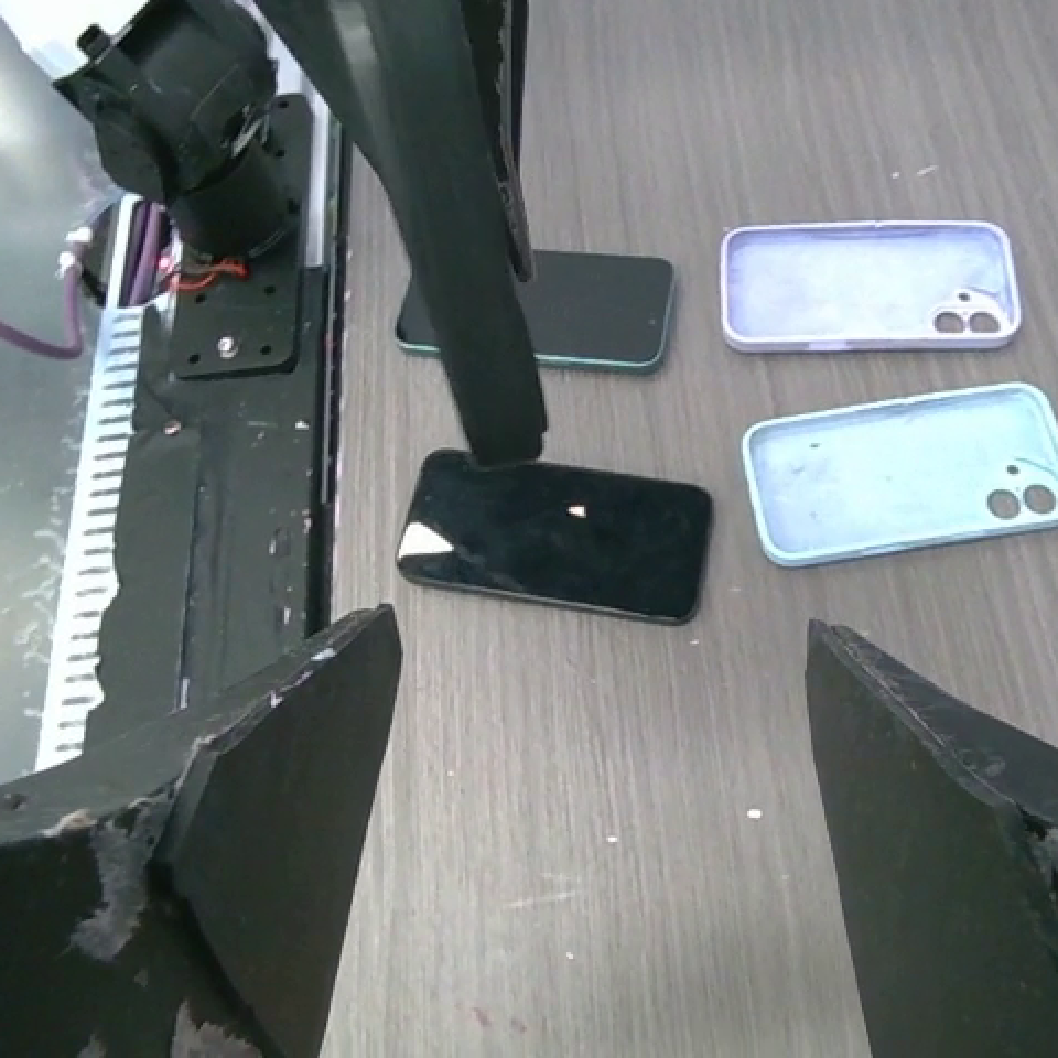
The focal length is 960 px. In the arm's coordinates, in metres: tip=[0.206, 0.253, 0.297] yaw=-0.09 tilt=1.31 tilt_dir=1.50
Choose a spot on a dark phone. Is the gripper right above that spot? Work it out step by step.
Dark phone: pixel (594, 298)
Where the gripper would land: (645, 846)
Offset right in the picture ≈ -0.025 m
Offset up in the picture ≈ 0.279 m
Picture right, in the arm's axes = (cos(yaw), sin(yaw)) = (cos(-0.09), sin(-0.09)) = (0.996, -0.090)
Picture up, in the arm's axes = (-sin(yaw), cos(yaw)) = (0.090, 0.996)
Move = offset right × picture right + offset up × picture up = -0.025 × (0.996, -0.090) + 0.279 × (0.090, 0.996) = (0.000, 0.280) m
Target = tip + move = (0.206, 0.253) + (0.000, 0.280) = (0.206, 0.533) m
Distance to move = √(0.000² + 0.280²) = 0.280 m
Lined up (within 0.02 m)? 0.280 ≥ 0.02, so no
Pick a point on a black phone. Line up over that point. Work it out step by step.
Black phone: pixel (574, 538)
Where the gripper would land: (645, 846)
Offset right in the picture ≈ -0.033 m
Offset up in the picture ≈ 0.141 m
Picture right, in the arm's axes = (cos(yaw), sin(yaw)) = (cos(-0.09), sin(-0.09)) = (0.996, -0.090)
Picture up, in the arm's axes = (-sin(yaw), cos(yaw)) = (0.090, 0.996)
Move = offset right × picture right + offset up × picture up = -0.033 × (0.996, -0.090) + 0.141 × (0.090, 0.996) = (-0.020, 0.143) m
Target = tip + move = (0.206, 0.253) + (-0.020, 0.143) = (0.186, 0.396) m
Distance to move = √((-0.020)² + 0.143²) = 0.144 m
Lined up before the move (within 0.02 m)? 0.144 ≥ 0.02, so no
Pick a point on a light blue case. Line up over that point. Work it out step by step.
Light blue case: pixel (937, 468)
Where the gripper would land: (645, 846)
Offset right in the picture ≈ 0.144 m
Offset up in the picture ≈ 0.174 m
Picture right, in the arm's axes = (cos(yaw), sin(yaw)) = (cos(-0.09), sin(-0.09)) = (0.996, -0.090)
Picture up, in the arm's axes = (-sin(yaw), cos(yaw)) = (0.090, 0.996)
Move = offset right × picture right + offset up × picture up = 0.144 × (0.996, -0.090) + 0.174 × (0.090, 0.996) = (0.159, 0.160) m
Target = tip + move = (0.206, 0.253) + (0.159, 0.160) = (0.365, 0.413) m
Distance to move = √(0.159² + 0.160²) = 0.226 m
Lined up before the move (within 0.02 m)? 0.226 ≥ 0.02, so no
